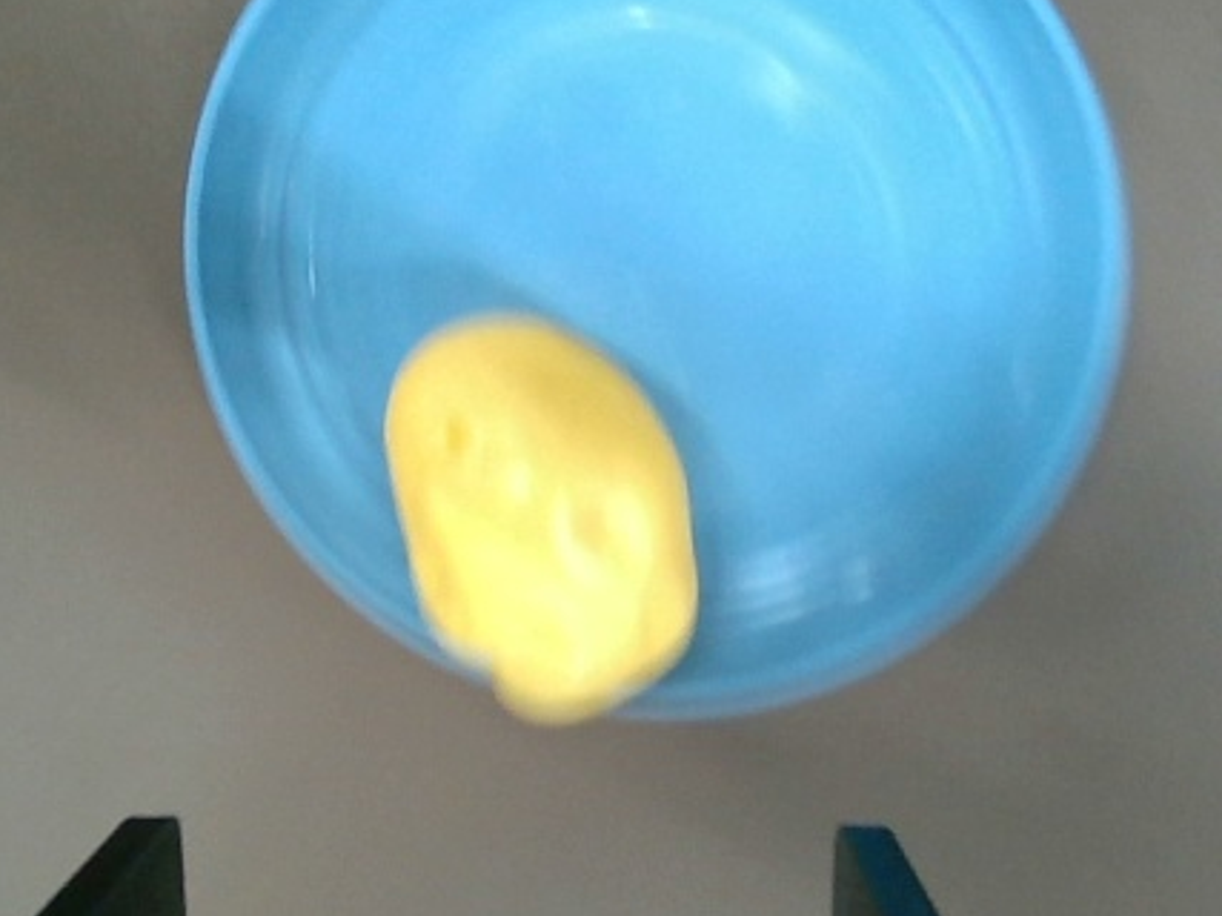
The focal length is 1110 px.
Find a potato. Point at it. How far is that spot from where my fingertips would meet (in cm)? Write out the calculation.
Where the fingertips would meet: at (518, 848), depth ≈ 16.4 cm
Potato: at (542, 510), depth ≈ 22.8 cm
Forward = object depth − fingertip depth = 22.8 − 16.4 = 6.4 cm
Right of the fingertips ≈ 0.1 cm
Down from the fingertips ≈ -4.6 cm
Straight-line distance = √(forward² + right² + down²) = √(6.4² + 0.1² + (-4.6)²) = 7.9 cm
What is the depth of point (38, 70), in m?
0.26
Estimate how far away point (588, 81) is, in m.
0.24
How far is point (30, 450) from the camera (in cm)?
29.3
